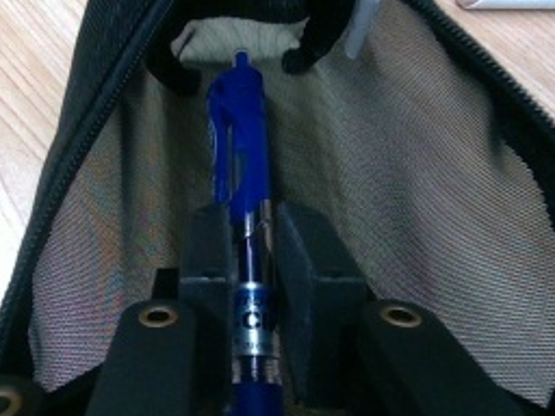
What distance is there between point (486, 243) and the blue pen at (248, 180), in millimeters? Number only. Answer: 86
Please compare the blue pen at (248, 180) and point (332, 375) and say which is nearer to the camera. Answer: point (332, 375)
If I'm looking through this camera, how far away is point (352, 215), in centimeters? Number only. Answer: 15.5
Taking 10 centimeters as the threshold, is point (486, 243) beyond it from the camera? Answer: Yes.
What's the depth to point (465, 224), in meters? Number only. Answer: 0.158
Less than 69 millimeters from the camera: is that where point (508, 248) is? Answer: No.
